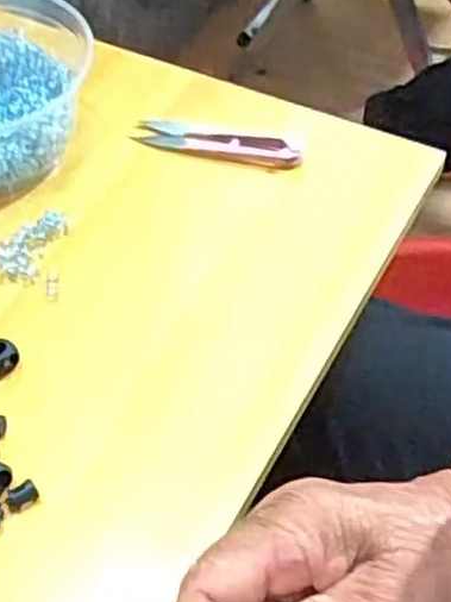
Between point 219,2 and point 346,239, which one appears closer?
point 346,239

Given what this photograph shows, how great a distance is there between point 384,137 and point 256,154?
76mm

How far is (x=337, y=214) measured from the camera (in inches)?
19.36

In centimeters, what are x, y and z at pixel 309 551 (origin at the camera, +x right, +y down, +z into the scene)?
(2.9, 8.6, 27.4)

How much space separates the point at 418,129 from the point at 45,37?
0.564 m

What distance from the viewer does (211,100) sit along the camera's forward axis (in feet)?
1.777

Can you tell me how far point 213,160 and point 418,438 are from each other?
20.5 cm

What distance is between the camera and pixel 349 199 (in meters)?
0.495

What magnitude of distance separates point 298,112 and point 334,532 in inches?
12.06

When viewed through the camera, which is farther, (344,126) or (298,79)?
(298,79)

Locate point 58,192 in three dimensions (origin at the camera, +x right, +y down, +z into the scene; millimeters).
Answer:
(-94, -59, 483)

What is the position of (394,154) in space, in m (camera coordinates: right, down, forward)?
(0.099, -0.084, 0.506)

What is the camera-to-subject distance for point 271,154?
50.8 cm

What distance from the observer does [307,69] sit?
1441 mm

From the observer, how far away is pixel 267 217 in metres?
0.493

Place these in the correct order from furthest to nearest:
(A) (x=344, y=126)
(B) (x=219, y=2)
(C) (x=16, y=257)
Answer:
(B) (x=219, y=2)
(A) (x=344, y=126)
(C) (x=16, y=257)

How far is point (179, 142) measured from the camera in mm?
520

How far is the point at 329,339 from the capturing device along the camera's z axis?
456 mm

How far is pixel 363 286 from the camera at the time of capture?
0.463 m

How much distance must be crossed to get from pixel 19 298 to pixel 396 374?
0.209m

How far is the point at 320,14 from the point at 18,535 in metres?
1.234

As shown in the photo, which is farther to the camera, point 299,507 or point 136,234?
point 136,234

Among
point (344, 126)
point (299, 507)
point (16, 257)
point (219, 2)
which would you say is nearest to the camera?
point (299, 507)
